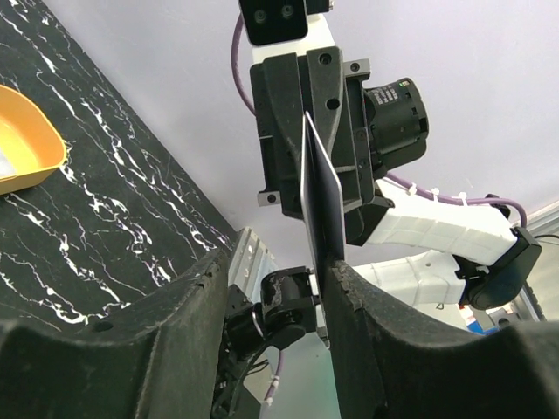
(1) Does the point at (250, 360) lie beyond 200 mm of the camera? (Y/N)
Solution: Y.
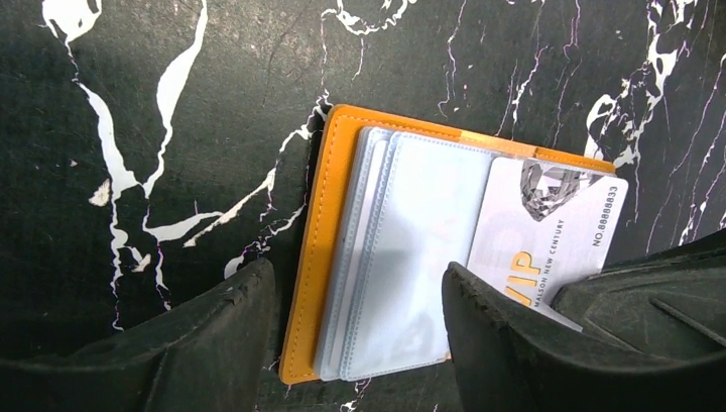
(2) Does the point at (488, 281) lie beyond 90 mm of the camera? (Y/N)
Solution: Y.
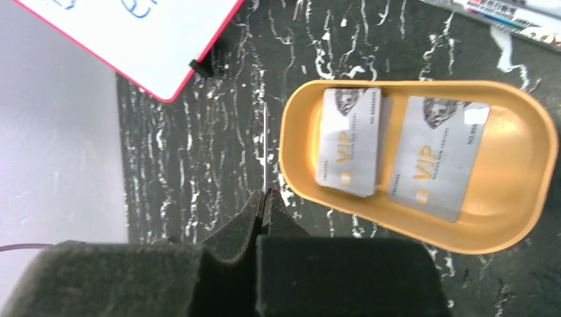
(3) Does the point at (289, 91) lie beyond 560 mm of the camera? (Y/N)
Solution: N.
